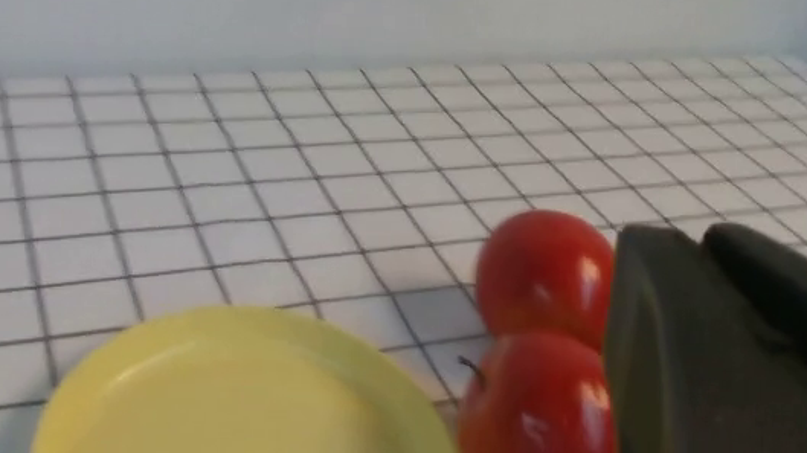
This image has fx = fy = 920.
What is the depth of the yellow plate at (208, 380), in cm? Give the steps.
True size ≈ 16.6 cm
Opposite edges: (64, 379), (409, 379)
Apparent size = 409 - 64 = 345 px
Distance = focal length · true size / apparent size = 920 · 16.6 / 345 = 44.3 cm
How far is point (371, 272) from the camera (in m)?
0.56
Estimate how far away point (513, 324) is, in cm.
47.9
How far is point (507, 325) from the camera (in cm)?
48.1
